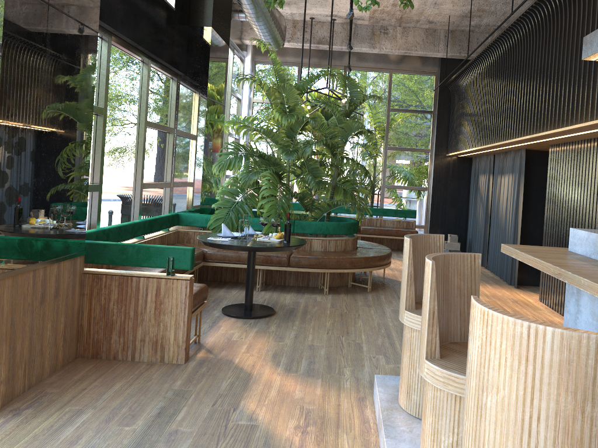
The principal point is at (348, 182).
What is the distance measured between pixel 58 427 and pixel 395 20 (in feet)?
28.1

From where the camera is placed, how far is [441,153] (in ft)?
35.4

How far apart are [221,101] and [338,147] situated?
1.84 metres

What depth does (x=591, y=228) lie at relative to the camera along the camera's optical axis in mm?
5442

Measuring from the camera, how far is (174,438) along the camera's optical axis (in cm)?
274

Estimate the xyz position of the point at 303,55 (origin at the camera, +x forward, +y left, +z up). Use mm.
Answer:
(10881, 938, 2665)

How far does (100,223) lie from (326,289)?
106 inches

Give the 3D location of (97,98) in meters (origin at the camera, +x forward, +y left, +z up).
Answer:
(4.73, 2.29, 0.76)

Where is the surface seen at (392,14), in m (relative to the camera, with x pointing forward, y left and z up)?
(9.42, -0.79, 3.05)

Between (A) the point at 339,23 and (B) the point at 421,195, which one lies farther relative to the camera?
(B) the point at 421,195

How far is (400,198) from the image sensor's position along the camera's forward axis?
1103 centimetres

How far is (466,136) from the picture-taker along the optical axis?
9167 millimetres

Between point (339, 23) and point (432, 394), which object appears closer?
point (432, 394)

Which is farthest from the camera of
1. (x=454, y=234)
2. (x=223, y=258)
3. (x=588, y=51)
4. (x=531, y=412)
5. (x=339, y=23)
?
(x=454, y=234)

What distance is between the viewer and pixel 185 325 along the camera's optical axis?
3771 millimetres

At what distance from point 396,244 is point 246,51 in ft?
16.7

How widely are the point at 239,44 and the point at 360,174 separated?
4.30 meters

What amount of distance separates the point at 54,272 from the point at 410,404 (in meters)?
2.42

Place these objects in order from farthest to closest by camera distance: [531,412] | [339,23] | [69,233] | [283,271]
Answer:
[339,23]
[283,271]
[69,233]
[531,412]

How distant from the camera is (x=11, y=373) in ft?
9.89

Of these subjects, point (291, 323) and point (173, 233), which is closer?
point (291, 323)

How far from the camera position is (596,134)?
515 centimetres

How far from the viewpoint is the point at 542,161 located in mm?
7707
